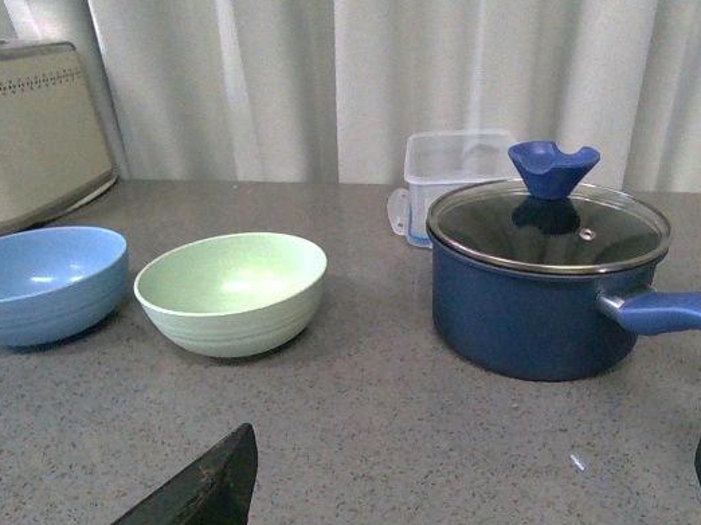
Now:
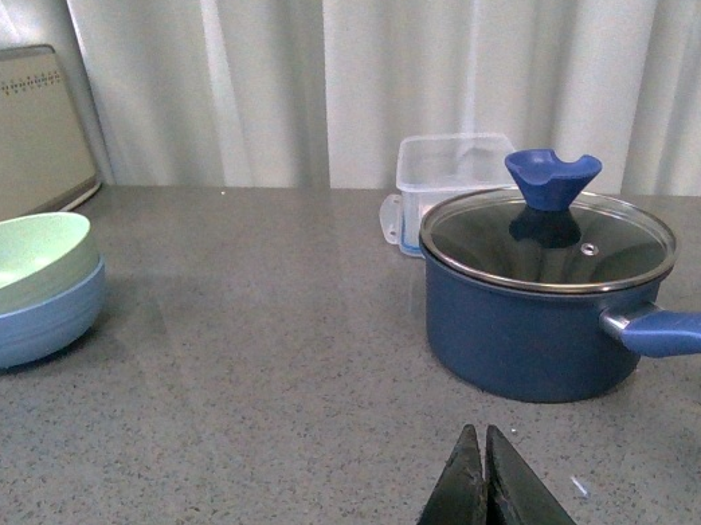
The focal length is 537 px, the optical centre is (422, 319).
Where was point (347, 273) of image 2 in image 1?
[356, 262]
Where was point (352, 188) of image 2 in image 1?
[361, 183]
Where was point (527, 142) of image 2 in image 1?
[530, 138]
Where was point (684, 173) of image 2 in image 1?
[684, 171]
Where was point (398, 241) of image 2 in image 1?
[405, 232]
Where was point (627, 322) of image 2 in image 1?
[622, 302]
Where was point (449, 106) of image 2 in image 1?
[455, 104]
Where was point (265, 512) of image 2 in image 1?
[281, 475]
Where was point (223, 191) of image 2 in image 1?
[235, 185]
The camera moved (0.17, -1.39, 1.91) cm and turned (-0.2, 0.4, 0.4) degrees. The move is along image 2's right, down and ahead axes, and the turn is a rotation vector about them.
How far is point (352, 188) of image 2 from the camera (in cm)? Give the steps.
Same point in image 1: (361, 183)
Lens distortion: small
Corrected for the turn = (361, 183) rotated by (0.2, -0.4, -0.4) degrees = (356, 181)
Disparity in y = 181 - 188 = -7 px, too small to triangulate
Estimated depth ≈ 72.8 cm
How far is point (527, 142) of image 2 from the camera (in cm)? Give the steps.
Same point in image 1: (530, 138)
Lens distortion: small
Corrected for the turn = (530, 138) rotated by (0.2, -0.4, -0.4) degrees = (525, 135)
Disparity in y = 135 - 142 = -7 px, too small to triangulate
Estimated depth ≈ 69.8 cm
